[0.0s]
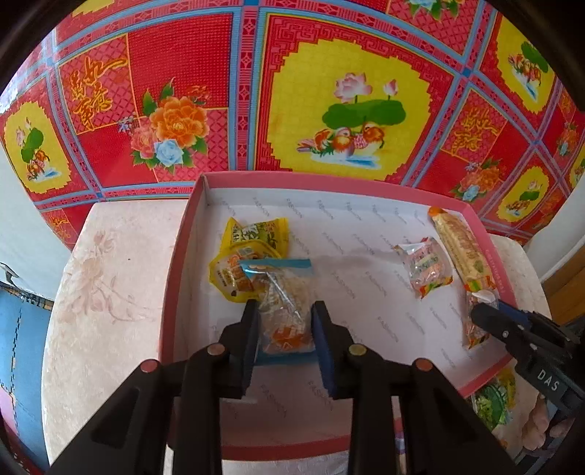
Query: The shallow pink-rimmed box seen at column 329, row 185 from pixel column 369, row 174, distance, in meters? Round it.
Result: about 0.04 meters
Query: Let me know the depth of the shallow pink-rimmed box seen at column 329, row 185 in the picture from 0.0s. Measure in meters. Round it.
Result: about 0.17 meters
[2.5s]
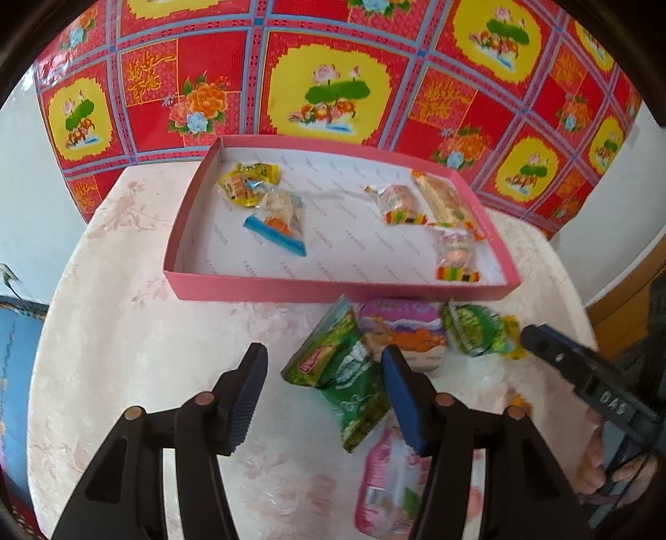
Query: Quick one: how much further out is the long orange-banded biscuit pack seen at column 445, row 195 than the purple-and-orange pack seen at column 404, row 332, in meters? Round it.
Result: about 0.09 meters
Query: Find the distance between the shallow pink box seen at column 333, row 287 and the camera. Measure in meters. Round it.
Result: about 0.15 meters
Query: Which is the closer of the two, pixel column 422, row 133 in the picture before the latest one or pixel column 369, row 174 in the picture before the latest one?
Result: pixel column 422, row 133 in the picture before the latest one
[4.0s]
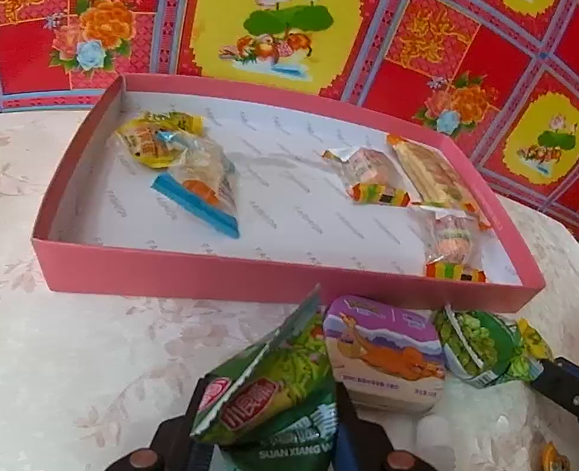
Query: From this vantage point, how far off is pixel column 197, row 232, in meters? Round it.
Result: about 0.18 meters
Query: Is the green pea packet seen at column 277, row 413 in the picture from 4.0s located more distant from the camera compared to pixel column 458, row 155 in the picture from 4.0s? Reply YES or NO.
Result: NO
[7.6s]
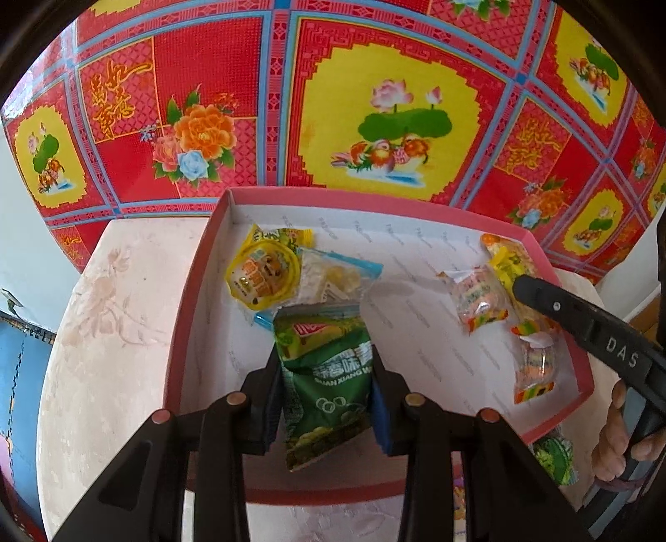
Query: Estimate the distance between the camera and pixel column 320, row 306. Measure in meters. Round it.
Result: about 0.10 meters
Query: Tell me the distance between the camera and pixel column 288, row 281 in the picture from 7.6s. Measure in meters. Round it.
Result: about 0.13 meters
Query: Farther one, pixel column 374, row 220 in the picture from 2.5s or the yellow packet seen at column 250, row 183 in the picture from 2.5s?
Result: pixel column 374, row 220 in the picture from 2.5s
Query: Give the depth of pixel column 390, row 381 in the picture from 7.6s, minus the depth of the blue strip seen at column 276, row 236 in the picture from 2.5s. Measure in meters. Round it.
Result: -0.09 meters
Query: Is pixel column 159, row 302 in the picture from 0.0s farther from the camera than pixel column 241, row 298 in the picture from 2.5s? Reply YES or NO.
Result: NO
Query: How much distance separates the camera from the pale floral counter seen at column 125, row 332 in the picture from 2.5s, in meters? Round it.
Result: about 0.13 meters
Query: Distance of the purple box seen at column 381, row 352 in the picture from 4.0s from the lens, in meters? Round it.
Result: about 0.14 meters
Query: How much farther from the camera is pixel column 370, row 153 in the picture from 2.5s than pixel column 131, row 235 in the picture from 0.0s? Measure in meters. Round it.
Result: 0.10 meters
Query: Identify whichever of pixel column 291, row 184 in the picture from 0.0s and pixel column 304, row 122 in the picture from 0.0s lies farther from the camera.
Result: pixel column 291, row 184 in the picture from 0.0s
